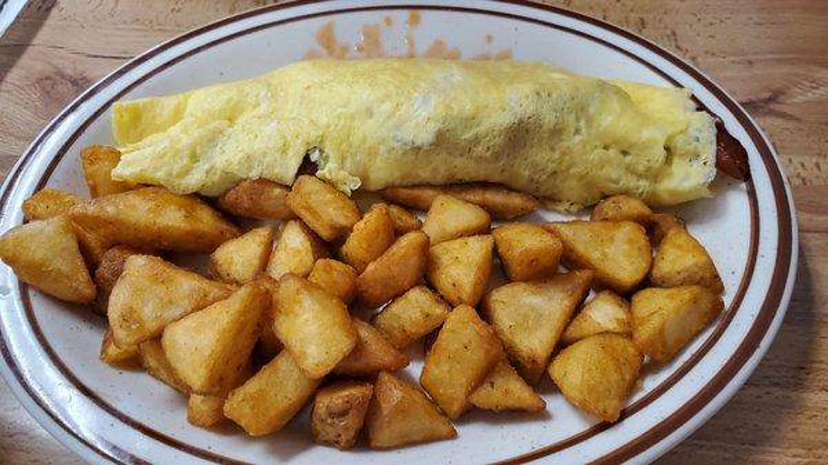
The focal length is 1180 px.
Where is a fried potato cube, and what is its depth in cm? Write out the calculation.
Location: (155, 221)
Opposite edges: (72, 211), (238, 231)
Span in the image = sqrt((238 - 72)**2 + (231 - 211)**2) = 167 px
Real span ~ 6.2 cm
Depth = focal length * real span / span in the image = 1180 * 6.2 / 167 = 43.8 cm
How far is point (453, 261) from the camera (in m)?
0.431
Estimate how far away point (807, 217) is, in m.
0.486
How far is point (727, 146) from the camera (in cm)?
46.3
